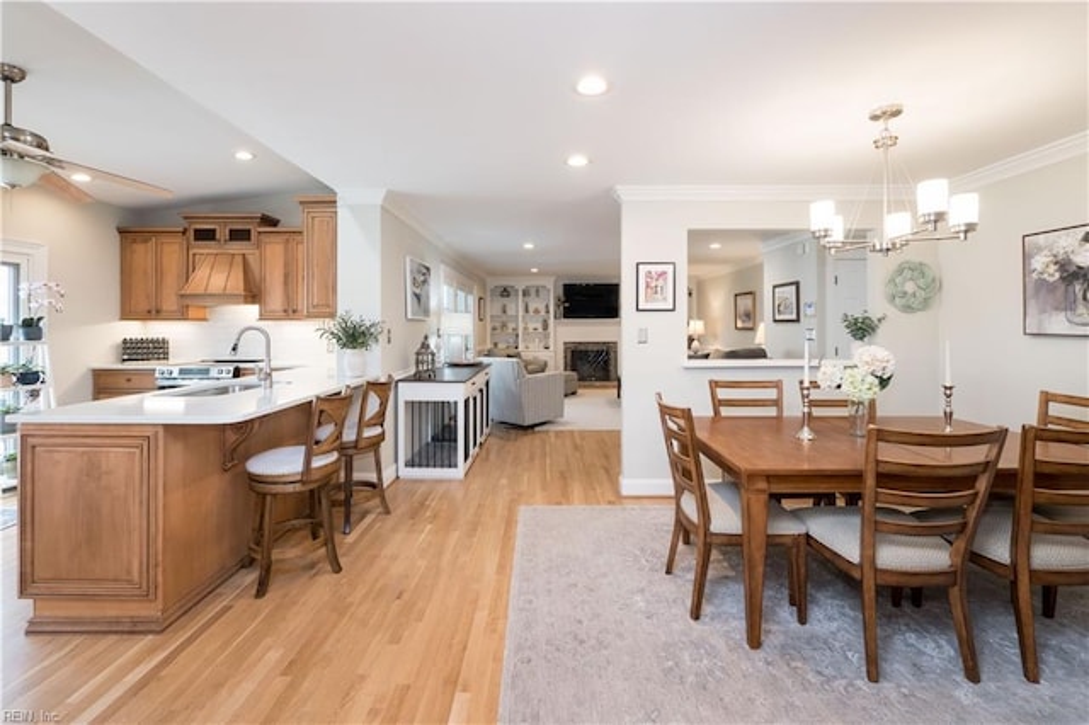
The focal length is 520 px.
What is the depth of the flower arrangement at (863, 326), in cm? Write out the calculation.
Edges: (841, 318), (885, 318)
Physical size ≈ 34.1 cm
Size in the image = 885 − 841 = 44 px
Distance = focal length × physical size / size in the image = 520 × 34.1 / 44 = 403.0 cm
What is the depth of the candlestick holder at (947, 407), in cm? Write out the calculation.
Edges: (947, 384), (947, 431)
Physical size ≈ 23.2 cm
Size in the image = 431 − 384 = 47 px
Distance = focal length × physical size / size in the image = 520 × 23.2 / 47 = 256.7 cm
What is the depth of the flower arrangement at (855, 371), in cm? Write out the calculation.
Edges: (817, 372), (895, 372)
Physical size ≈ 36.8 cm
Size in the image = 895 − 817 = 78 px
Distance = focal length × physical size / size in the image = 520 × 36.8 / 78 = 245.3 cm
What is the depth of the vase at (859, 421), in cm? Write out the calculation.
Edges: (859, 399), (857, 437)
Physical size ≈ 18.4 cm
Size in the image = √((859 − 857)² + (437 − 399)²) = 38 px
Distance = focal length × physical size / size in the image = 520 × 18.4 / 38 = 251.8 cm
